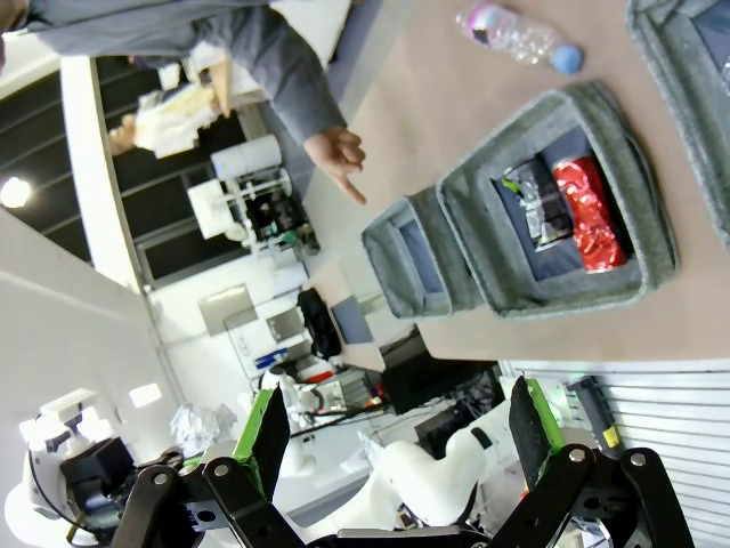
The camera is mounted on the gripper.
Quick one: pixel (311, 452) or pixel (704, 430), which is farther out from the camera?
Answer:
pixel (311, 452)
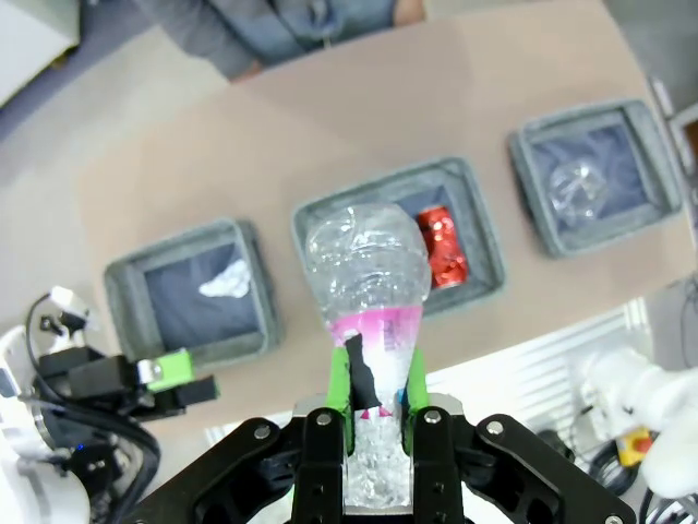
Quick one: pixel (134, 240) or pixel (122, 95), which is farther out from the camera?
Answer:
pixel (122, 95)
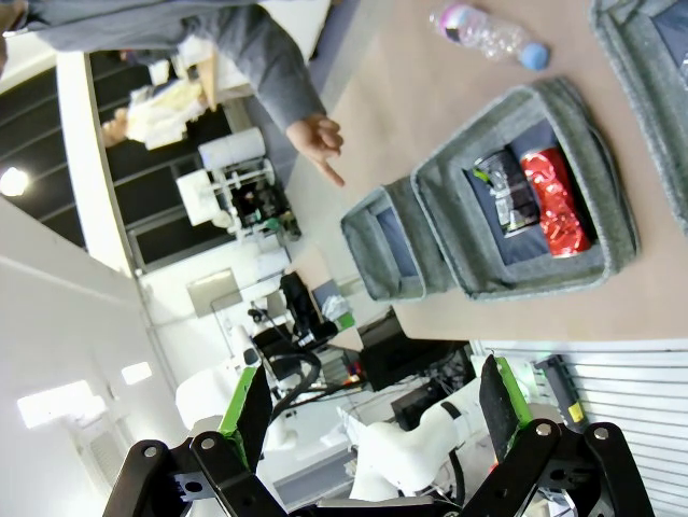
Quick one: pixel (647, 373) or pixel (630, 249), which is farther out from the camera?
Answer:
pixel (647, 373)
